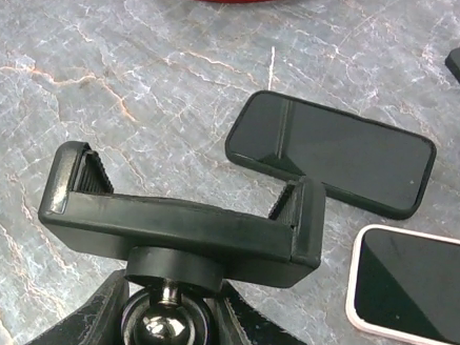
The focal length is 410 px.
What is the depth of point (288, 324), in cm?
27.7
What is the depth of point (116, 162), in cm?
35.3
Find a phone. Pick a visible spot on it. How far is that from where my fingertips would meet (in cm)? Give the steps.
Where the fingertips would meet: at (168, 282), depth ≈ 14.9 cm
Phone: at (373, 165), depth ≈ 31.2 cm
Forward = object depth - fingertip depth = 31.2 - 14.9 = 16.3 cm
Right of the fingertips ≈ 15.4 cm
Down from the fingertips ≈ -6.6 cm
Total distance = sqrt(forward^2 + right^2 + down^2) = sqrt(16.3^2 + 15.4^2 + (-6.6)^2) = 23.4 cm
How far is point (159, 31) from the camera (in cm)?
41.6
